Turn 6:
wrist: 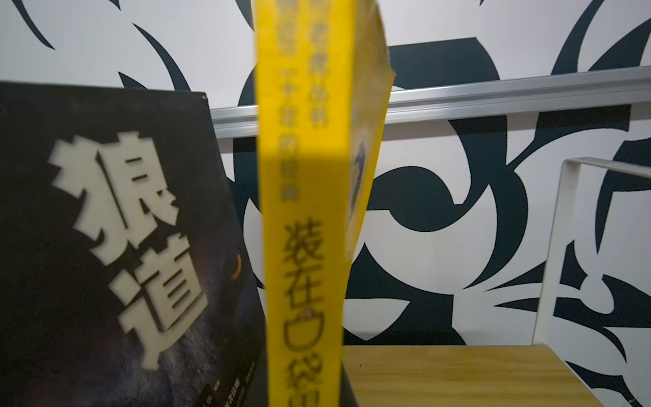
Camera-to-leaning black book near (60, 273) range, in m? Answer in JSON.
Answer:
{"estimate_m": 0.089}
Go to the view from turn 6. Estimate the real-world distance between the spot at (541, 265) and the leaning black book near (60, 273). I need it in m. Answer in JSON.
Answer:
{"estimate_m": 0.463}
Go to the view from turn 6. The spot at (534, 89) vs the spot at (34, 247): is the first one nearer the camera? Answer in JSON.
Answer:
{"estimate": false}
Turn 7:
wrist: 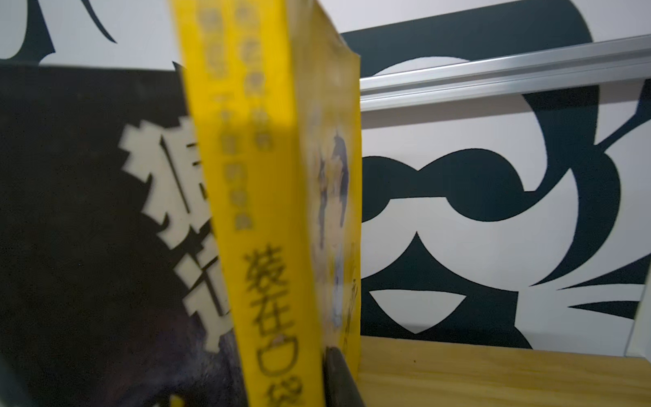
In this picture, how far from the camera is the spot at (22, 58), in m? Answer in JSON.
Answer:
{"estimate_m": 0.342}
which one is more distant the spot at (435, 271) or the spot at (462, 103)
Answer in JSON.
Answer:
{"estimate": "spot at (435, 271)"}
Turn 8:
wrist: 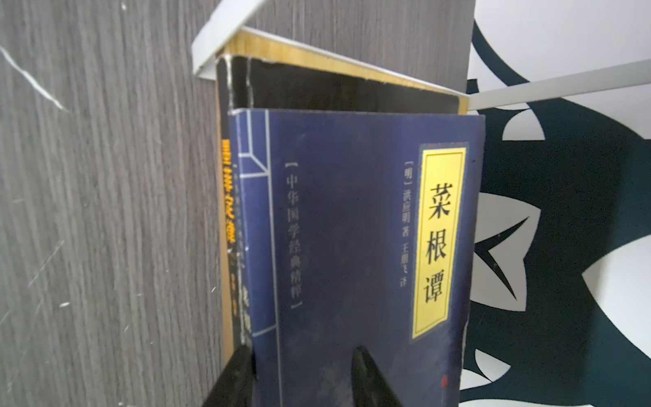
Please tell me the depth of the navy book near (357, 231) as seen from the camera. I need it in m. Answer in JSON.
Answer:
{"estimate_m": 0.111}
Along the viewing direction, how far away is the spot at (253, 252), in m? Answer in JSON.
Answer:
{"estimate_m": 0.085}
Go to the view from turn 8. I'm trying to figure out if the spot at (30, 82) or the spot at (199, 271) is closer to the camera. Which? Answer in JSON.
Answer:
{"estimate": "spot at (30, 82)"}
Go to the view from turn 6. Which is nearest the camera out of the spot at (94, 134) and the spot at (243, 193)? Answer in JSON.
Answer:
{"estimate": "spot at (94, 134)"}
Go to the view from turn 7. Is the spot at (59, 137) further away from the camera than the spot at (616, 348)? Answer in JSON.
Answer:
{"estimate": false}
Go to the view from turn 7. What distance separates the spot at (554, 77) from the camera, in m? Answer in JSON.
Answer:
{"estimate_m": 0.244}
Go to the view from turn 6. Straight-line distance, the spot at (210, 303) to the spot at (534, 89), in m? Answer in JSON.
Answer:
{"estimate_m": 0.331}
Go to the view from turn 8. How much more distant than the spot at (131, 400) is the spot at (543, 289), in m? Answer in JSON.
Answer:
{"estimate_m": 0.168}
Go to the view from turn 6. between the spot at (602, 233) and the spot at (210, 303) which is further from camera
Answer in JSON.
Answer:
{"estimate": "spot at (602, 233)"}
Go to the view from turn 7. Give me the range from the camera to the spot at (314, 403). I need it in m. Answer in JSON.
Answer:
{"estimate_m": 0.062}
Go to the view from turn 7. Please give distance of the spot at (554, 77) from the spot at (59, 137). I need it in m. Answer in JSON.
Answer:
{"estimate_m": 0.326}
